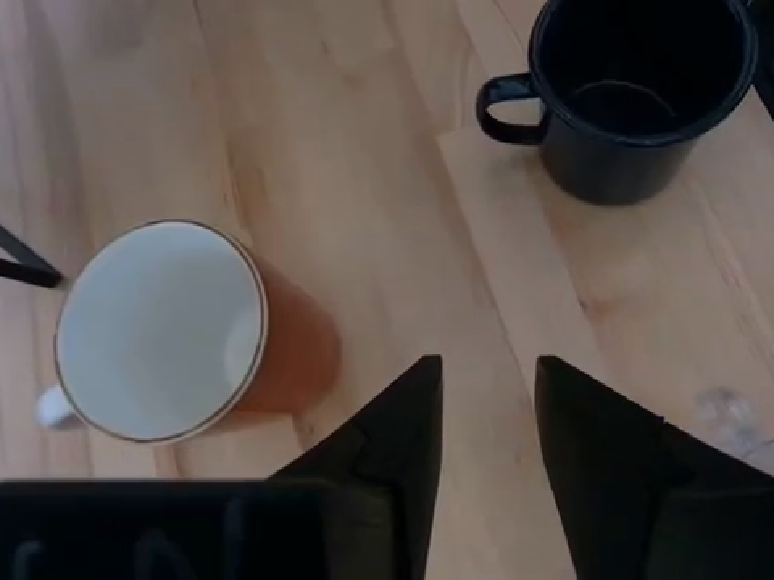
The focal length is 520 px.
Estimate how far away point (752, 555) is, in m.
0.043
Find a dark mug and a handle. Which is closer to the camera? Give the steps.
Dark mug: pixel (642, 63), depth ~ 31.0 cm
Handle: pixel (57, 418), depth ~ 22.6 cm
Comparison: 22.6 < 31.0
Answer: handle
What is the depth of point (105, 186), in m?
0.370
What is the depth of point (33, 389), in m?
0.340
